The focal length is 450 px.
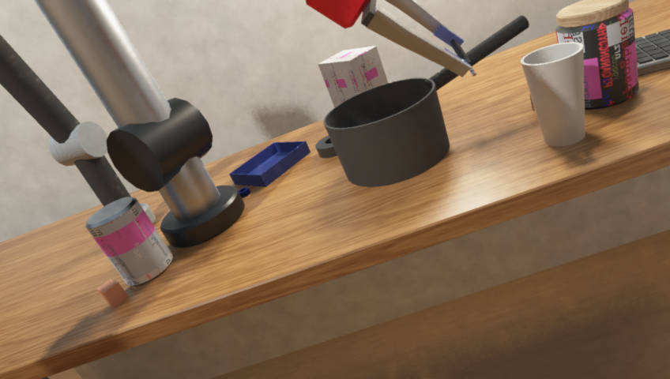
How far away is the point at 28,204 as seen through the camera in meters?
1.207

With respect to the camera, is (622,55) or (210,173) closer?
(622,55)

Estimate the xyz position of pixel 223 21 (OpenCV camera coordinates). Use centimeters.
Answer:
(-25.3, -38.3, 103.8)

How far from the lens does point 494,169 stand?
0.570 m

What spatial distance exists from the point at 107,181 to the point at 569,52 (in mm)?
731

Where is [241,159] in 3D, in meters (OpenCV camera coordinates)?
(-0.205, -0.066, 0.994)

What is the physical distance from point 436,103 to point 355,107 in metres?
0.157

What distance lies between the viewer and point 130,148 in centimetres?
63.5

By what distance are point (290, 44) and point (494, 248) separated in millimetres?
821

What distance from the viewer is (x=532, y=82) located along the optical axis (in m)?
0.533

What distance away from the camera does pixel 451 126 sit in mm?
733

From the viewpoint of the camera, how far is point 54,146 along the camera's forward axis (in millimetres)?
751

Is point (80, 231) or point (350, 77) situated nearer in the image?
point (350, 77)

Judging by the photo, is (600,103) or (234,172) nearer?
(600,103)

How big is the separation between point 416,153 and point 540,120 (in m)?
0.157

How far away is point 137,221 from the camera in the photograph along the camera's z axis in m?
0.622

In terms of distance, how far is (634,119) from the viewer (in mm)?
552

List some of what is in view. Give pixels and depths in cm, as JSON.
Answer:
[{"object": "pot", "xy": [402, 133], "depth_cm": 60.0}, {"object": "can", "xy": [129, 241], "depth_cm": 61.6}, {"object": "jar", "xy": [603, 49], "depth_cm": 56.2}, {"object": "plug", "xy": [461, 54], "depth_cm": 42.1}]
